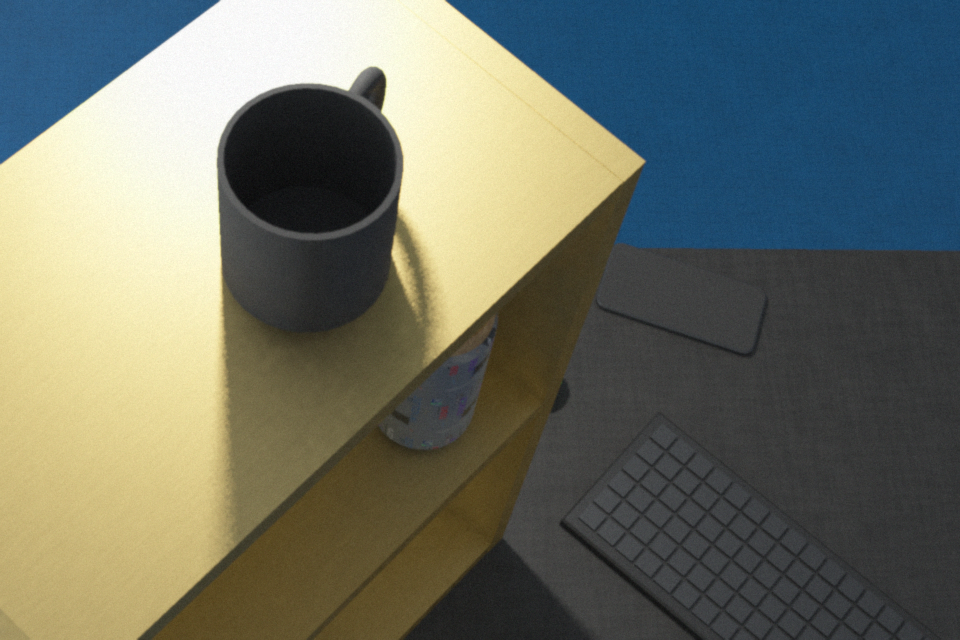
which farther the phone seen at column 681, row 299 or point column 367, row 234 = The phone seen at column 681, row 299
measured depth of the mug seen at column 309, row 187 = 0.77 metres
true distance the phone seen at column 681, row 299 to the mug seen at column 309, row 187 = 0.68 metres
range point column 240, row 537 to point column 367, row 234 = 0.14 metres
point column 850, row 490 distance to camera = 1.34 metres
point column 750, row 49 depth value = 2.71 metres
